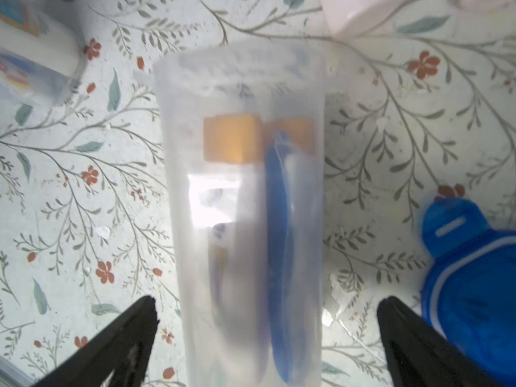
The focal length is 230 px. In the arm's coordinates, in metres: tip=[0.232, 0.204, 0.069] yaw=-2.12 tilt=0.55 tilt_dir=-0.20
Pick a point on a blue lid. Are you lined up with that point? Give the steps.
Blue lid: at (514, 294)
Where the gripper would land: (290, 263)
Gap right in the picture: about 0.124 m
Gap up in the picture: about -0.006 m
Picture right, in the arm's axes = (cos(yaw), sin(yaw)) = (cos(-2.12), sin(-2.12)) = (-0.522, -0.853)
Picture up, in the arm's axes = (-sin(yaw), cos(yaw)) = (0.853, -0.522)
Move = gap right * picture right + gap up * picture up = 0.124 * (-0.522, -0.853) + (-0.006) * (0.853, -0.522) = (-0.070, -0.103) m
New position = tip + move = (0.232, 0.204) + (-0.070, -0.103) = (0.162, 0.101) m
Distance to move = sqrt((-0.070)^2 + (-0.103)^2) = 0.125 m
Lined up (within 0.02 m)? 0.125 >= 0.02, so no
